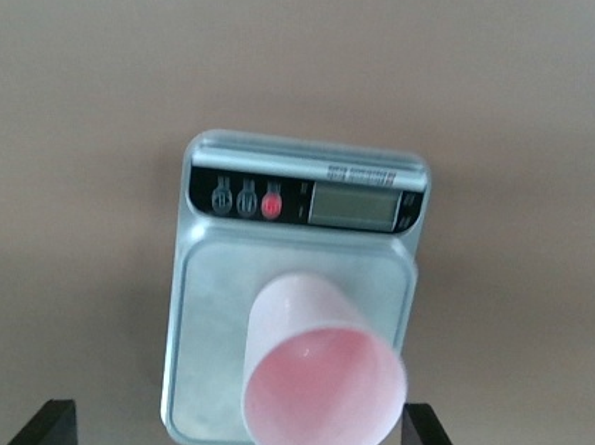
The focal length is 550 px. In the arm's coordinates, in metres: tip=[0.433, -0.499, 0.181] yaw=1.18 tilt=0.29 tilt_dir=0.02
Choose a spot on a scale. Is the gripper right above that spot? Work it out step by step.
Scale: pixel (274, 206)
Going straight down, the gripper lands at: (223, 214)
Offset right in the picture: about 0.030 m
Offset up in the picture: about 0.003 m
Picture right, in the arm's axes = (cos(yaw), sin(yaw)) = (cos(1.18), sin(1.18)) = (0.381, 0.925)
Picture up, in the arm's axes = (-sin(yaw), cos(yaw)) = (-0.925, 0.381)
Move = offset right * picture right + offset up * picture up = 0.030 * (0.381, 0.925) + 0.003 * (-0.925, 0.381) = (0.009, 0.029) m
Goal = tip + move = (0.433, -0.499) + (0.009, 0.029) = (0.442, -0.470) m
Distance to move = sqrt(0.009^2 + 0.029^2) = 0.030 m
Lined up (within 0.02 m)? 0.030 >= 0.02, so no
